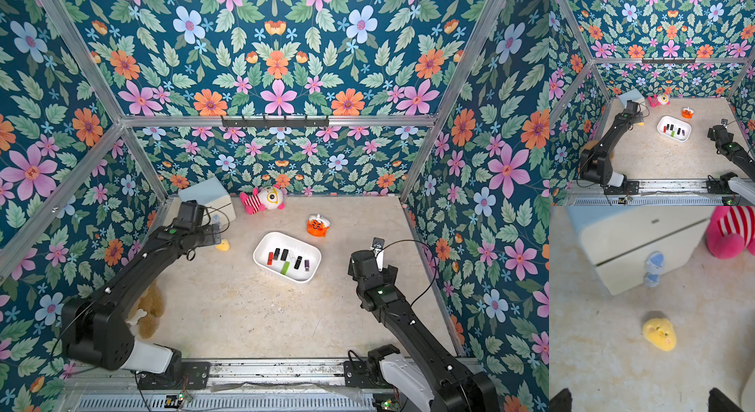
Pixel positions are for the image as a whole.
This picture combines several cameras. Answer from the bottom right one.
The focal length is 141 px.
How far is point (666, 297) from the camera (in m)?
0.293
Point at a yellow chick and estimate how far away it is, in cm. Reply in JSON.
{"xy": [659, 334], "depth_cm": 24.6}
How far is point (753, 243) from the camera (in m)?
0.297
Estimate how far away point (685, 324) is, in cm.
27.9
